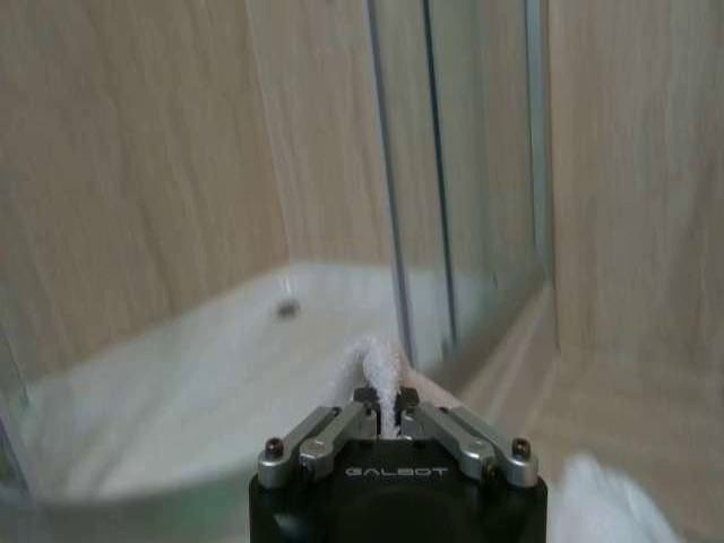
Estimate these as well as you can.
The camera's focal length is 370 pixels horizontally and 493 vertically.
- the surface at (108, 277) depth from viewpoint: 89 cm
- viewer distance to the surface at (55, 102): 80 cm
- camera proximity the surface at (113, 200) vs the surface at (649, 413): the surface at (649, 413)
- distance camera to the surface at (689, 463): 51 cm
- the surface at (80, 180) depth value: 84 cm
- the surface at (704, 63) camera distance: 53 cm
